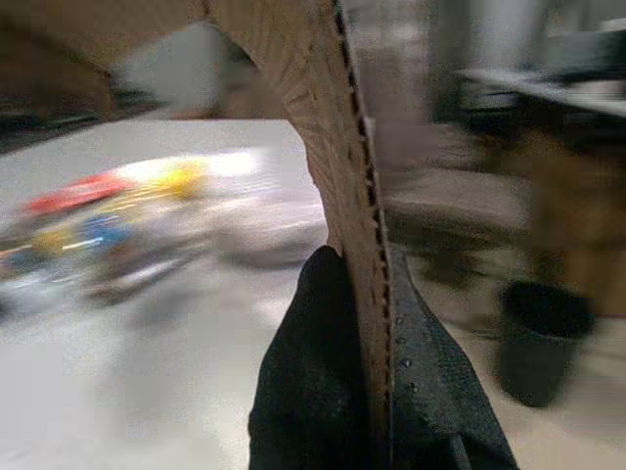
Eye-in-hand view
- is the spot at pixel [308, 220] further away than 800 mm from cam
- No
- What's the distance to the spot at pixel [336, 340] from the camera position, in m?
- About 0.065 m.
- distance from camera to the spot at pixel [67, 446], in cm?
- The camera is 21.9 cm from the spot at pixel [67, 446].
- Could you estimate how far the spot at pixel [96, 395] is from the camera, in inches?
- 9.8 in.
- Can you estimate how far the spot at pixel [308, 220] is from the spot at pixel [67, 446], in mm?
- Straight line: 233 mm.
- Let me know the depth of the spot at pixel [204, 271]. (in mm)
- The camera is 378 mm from the spot at pixel [204, 271].
